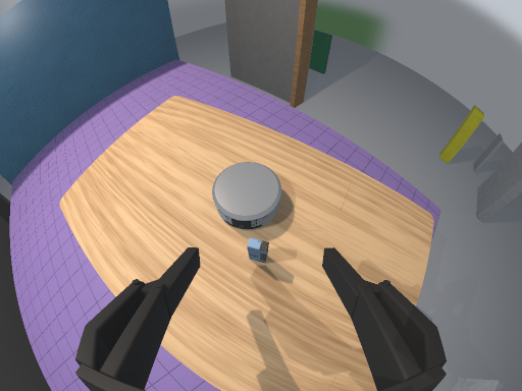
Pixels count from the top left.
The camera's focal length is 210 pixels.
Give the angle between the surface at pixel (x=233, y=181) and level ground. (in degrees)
0 degrees.

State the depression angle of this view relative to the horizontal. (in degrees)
59 degrees.

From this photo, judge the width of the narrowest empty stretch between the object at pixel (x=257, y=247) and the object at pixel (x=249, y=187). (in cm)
2.7cm.

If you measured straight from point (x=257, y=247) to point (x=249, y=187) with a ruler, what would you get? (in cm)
8.1cm.

